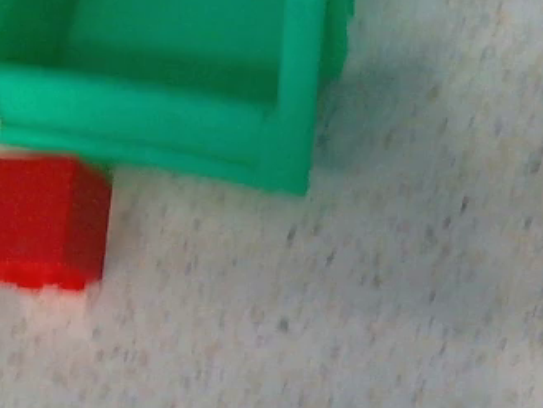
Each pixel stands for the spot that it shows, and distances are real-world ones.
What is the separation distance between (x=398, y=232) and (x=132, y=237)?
0.096 m

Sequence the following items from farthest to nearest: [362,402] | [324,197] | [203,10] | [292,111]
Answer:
1. [203,10]
2. [324,197]
3. [362,402]
4. [292,111]

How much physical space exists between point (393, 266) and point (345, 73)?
0.244 ft

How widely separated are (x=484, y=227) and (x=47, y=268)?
5.73 inches

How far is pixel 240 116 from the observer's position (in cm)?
19.5

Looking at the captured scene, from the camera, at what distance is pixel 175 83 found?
9.78 inches

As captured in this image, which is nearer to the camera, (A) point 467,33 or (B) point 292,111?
(B) point 292,111

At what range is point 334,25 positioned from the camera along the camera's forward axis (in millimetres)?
199

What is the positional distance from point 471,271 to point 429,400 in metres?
0.045

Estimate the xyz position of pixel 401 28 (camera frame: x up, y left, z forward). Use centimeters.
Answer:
(6.5, -4.9, 24.3)

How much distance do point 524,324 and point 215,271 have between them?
0.107 meters

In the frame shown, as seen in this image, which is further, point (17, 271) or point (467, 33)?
point (467, 33)

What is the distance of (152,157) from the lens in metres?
0.209

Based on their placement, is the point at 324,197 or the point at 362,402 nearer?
the point at 362,402

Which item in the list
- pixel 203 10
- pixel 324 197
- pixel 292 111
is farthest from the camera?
pixel 203 10

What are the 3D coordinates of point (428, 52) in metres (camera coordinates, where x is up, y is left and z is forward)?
(0.055, -0.058, 0.239)

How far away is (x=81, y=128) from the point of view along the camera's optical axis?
0.212 m

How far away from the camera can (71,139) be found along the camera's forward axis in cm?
21.3

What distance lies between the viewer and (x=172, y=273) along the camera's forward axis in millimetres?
233

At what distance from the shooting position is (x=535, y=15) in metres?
0.236

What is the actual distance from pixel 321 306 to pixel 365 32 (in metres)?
0.104

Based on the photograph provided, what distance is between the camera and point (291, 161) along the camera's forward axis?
0.195m

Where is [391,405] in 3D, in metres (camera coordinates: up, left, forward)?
(-0.066, -0.040, 0.208)
